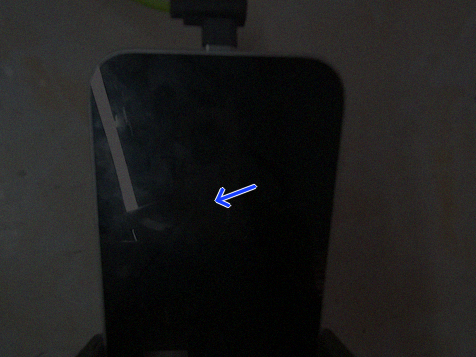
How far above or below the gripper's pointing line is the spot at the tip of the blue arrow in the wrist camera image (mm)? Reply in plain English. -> 55 millimeters up in the wrist view.
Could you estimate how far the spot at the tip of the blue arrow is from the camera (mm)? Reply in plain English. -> 75 millimeters.
